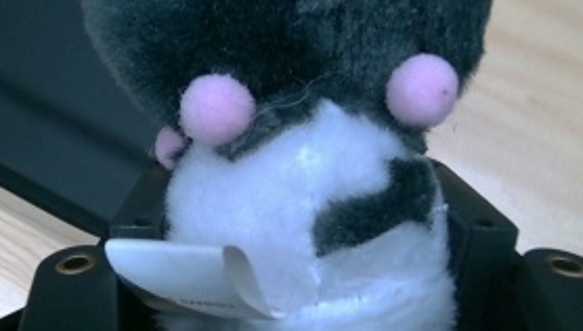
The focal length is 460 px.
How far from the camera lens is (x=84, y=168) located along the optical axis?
10.52 inches

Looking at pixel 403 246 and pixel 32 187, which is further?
pixel 32 187

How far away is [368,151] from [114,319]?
4.4 centimetres

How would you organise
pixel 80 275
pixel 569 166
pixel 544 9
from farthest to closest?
pixel 544 9 → pixel 569 166 → pixel 80 275

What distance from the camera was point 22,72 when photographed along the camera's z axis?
11.06 inches

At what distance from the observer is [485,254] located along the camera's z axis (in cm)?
8.0

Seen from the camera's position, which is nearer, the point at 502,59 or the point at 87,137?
the point at 87,137

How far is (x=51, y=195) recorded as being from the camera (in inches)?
10.33

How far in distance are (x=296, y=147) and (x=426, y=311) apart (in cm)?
3.4

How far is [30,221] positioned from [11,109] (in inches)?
2.89

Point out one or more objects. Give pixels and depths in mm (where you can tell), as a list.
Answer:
- curled white fabric tag (193,281)
- small plush toy (305,179): 69 mm

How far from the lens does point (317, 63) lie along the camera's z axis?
0.227ft

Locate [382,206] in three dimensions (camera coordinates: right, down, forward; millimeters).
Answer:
(14, 6, 71)

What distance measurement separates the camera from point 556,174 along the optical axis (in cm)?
28.4

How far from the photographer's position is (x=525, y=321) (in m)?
0.071

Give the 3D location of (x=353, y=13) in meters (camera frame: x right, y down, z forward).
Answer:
(0.009, -0.022, 0.067)

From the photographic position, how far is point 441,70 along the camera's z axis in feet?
0.226

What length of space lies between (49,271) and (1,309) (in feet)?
0.744
